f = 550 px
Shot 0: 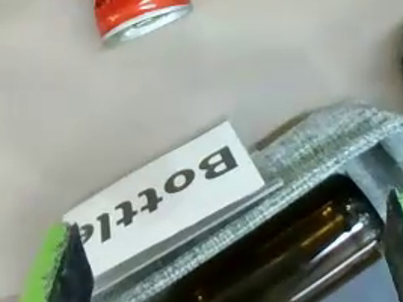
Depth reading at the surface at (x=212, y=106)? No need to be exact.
Roughly 12 inches.
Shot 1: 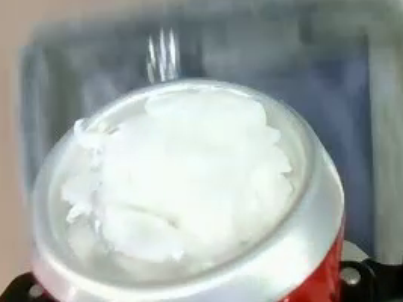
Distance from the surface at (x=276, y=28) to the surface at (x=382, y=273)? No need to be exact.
Roughly 9 inches.
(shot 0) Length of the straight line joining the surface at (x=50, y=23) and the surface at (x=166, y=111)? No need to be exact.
Roughly 3 inches.
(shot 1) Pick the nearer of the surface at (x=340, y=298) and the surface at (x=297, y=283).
The surface at (x=297, y=283).
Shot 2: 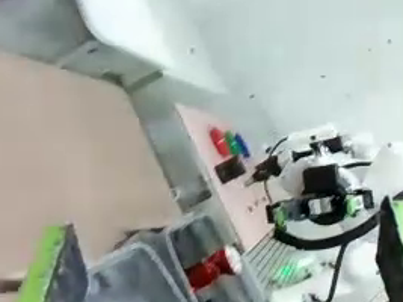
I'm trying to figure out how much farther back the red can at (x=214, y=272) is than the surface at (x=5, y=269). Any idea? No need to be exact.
Roughly 13 inches.
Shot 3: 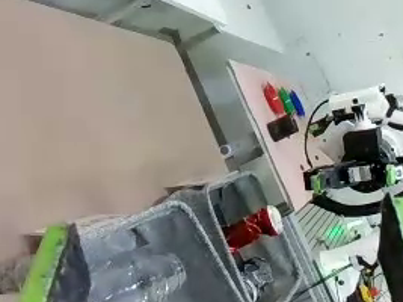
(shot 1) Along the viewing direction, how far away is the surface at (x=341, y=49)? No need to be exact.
Roughly 13 inches.
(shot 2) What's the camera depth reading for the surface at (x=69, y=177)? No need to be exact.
Roughly 30 inches.
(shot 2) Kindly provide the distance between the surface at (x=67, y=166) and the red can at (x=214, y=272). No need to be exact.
Roughly 11 inches.
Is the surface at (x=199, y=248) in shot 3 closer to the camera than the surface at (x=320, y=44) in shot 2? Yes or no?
Yes.
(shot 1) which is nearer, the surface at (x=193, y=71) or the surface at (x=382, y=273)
The surface at (x=382, y=273).
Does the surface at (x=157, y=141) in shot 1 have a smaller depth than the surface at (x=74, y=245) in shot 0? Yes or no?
Yes.
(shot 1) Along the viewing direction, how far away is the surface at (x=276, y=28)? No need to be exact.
Roughly 13 inches.
